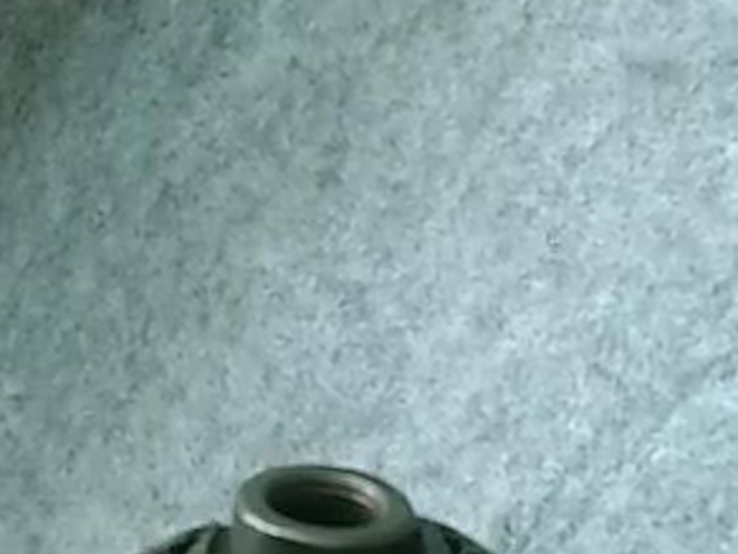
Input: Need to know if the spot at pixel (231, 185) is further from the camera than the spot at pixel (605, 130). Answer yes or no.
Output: Yes
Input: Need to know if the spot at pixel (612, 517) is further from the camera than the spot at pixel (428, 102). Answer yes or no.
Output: No
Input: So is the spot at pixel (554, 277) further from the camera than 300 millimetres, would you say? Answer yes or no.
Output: No
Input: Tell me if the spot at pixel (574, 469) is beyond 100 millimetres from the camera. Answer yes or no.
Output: Yes
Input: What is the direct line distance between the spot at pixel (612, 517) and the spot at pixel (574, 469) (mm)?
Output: About 11 millimetres.
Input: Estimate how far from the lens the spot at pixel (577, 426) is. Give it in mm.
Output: That's 200 millimetres.
